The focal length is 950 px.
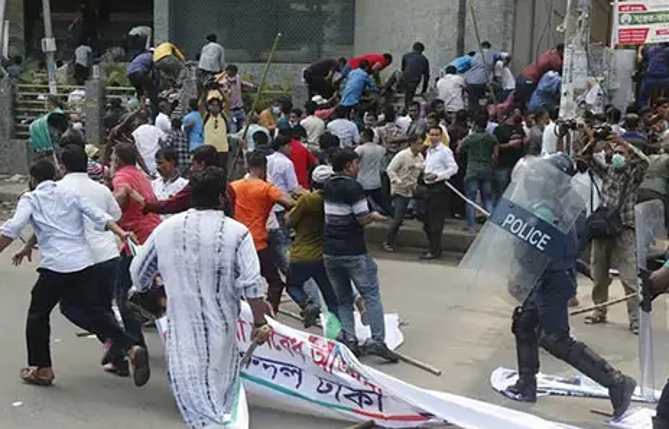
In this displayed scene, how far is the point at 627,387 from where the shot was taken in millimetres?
5917

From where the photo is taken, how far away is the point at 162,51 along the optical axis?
54.6 ft

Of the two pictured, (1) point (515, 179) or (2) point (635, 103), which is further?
(2) point (635, 103)

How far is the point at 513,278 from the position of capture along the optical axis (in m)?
6.10

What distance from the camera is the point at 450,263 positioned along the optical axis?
39.1 ft

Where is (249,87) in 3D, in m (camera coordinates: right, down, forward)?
(-1.54, -2.30, 17.26)

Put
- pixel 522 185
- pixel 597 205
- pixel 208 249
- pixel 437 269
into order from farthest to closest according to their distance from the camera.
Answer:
pixel 437 269
pixel 597 205
pixel 522 185
pixel 208 249

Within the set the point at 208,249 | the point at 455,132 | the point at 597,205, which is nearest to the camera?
the point at 208,249

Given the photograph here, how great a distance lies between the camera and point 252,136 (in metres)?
12.3

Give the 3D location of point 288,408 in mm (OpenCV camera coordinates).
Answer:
(-302, 1265, 6201)

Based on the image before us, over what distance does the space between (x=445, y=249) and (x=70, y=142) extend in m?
5.75

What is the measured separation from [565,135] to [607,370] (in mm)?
3948

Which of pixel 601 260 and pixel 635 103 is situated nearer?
pixel 601 260

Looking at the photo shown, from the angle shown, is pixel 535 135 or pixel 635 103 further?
pixel 635 103

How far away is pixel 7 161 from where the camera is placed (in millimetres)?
17547

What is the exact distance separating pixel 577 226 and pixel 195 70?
1111 centimetres

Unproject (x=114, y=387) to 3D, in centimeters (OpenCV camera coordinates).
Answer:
(-154, 121, 662)

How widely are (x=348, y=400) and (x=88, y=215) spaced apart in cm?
217

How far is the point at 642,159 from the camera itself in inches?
353

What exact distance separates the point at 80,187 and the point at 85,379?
139 cm

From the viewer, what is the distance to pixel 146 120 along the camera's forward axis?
15.2m

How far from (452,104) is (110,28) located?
44.7 ft

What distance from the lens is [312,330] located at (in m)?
8.47
